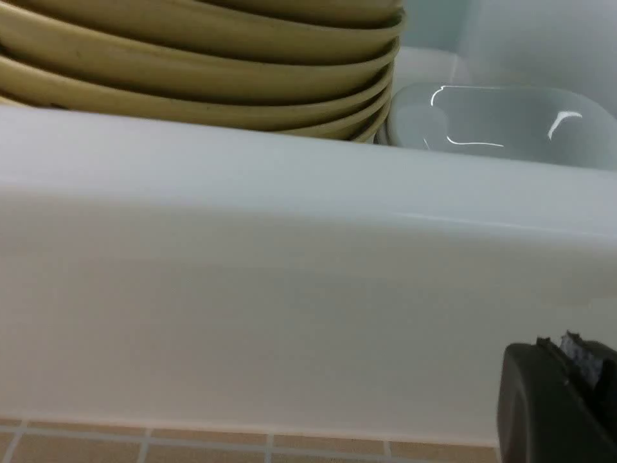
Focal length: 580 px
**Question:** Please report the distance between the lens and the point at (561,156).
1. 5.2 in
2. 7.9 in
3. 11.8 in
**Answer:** 3. 11.8 in

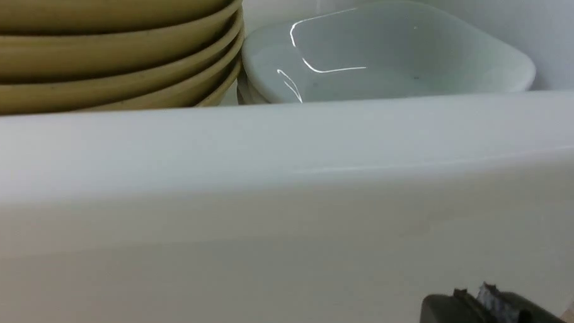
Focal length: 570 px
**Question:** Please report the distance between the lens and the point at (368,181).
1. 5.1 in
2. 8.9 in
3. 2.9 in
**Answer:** 1. 5.1 in

